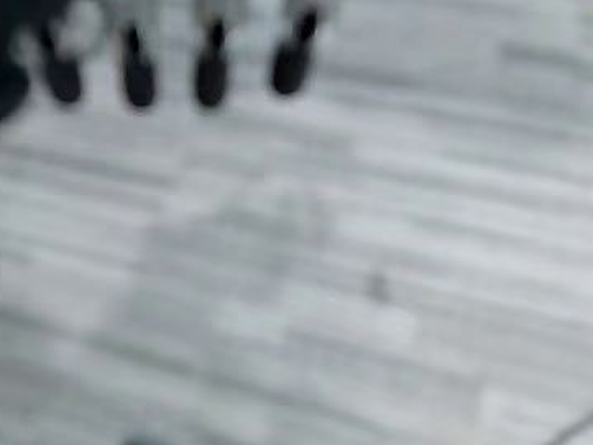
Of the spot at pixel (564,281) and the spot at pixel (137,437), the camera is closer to the spot at pixel (137,437).
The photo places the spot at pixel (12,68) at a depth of 126 millimetres.
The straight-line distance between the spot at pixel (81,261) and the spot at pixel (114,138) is 172 millimetres.
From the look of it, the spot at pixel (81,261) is 606 millimetres from the camera.
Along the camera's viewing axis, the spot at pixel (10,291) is 587 millimetres out.
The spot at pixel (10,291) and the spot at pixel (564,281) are 632 millimetres apart.
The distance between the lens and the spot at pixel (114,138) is 658 millimetres.
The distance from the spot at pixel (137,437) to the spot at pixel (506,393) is 390 millimetres.
